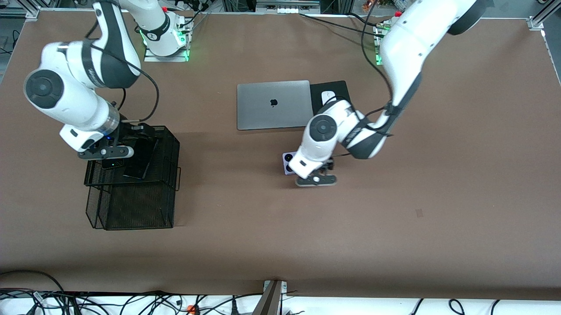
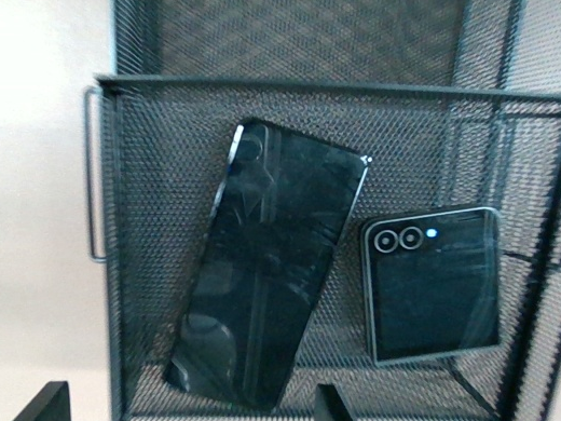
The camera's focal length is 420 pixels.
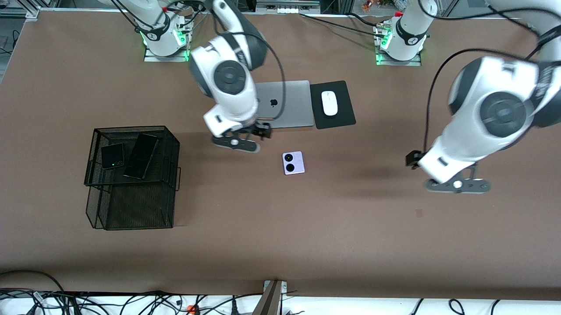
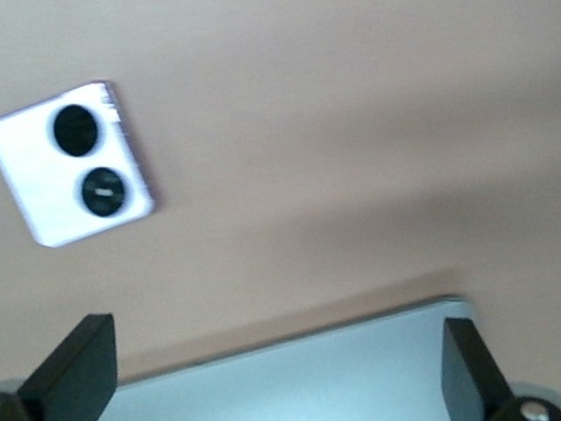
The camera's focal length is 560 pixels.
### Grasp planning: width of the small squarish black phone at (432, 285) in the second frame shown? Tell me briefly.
7.2 cm or so.

